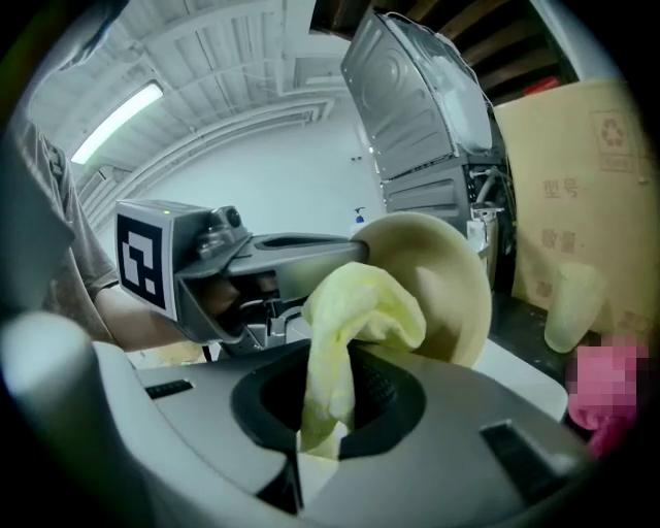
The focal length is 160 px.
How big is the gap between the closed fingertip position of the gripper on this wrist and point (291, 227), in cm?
214.1

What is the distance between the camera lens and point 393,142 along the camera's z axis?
59.7 centimetres

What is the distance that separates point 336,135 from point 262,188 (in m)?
1.342

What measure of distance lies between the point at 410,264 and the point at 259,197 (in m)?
2.234

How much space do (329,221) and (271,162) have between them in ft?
3.803

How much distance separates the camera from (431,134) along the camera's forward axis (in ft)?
1.358

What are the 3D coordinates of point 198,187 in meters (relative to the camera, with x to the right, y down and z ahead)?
(-1.826, -1.010, 1.640)

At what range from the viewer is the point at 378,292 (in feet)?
0.325

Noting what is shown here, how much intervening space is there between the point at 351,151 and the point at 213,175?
1.998 metres

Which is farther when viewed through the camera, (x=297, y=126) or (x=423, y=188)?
(x=297, y=126)

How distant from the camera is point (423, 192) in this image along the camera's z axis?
58.1 centimetres

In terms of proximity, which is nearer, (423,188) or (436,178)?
(436,178)

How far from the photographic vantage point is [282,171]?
1.901 m

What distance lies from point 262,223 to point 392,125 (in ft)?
6.214

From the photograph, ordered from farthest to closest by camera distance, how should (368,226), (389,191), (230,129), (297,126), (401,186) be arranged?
1. (297,126)
2. (230,129)
3. (389,191)
4. (401,186)
5. (368,226)

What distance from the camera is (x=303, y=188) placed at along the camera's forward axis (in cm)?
202.9

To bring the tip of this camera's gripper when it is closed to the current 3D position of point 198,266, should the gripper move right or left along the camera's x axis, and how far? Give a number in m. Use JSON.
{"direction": "left", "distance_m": 0.069}

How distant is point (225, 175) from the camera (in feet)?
5.620

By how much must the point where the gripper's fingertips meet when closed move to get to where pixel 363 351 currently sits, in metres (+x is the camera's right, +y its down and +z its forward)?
(0.027, 0.002, -0.021)

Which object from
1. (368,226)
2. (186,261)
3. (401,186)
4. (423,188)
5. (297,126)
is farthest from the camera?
(297,126)

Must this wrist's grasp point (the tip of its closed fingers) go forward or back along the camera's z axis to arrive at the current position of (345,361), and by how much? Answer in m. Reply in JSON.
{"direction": "back", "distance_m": 0.023}

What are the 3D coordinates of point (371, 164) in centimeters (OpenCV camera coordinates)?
(63.9, -150.7, 217.8)

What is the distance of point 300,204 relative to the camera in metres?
2.073

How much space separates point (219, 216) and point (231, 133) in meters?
2.404

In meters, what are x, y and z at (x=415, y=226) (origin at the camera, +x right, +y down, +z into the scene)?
(0.054, -0.022, 0.092)

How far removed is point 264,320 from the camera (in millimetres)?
123

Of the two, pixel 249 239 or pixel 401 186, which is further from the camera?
pixel 401 186
